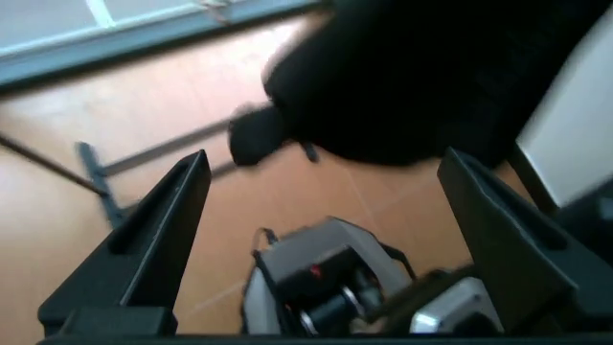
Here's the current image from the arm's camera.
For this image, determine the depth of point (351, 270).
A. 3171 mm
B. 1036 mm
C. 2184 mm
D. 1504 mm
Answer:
B. 1036 mm
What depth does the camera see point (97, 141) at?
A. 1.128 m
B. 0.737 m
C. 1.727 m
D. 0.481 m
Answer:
A. 1.128 m
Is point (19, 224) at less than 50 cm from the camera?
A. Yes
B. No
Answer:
B. No
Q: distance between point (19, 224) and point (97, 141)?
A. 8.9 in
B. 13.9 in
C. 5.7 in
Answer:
B. 13.9 in
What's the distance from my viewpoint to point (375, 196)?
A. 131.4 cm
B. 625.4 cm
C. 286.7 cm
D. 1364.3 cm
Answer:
A. 131.4 cm
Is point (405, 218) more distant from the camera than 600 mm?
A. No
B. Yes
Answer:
B. Yes
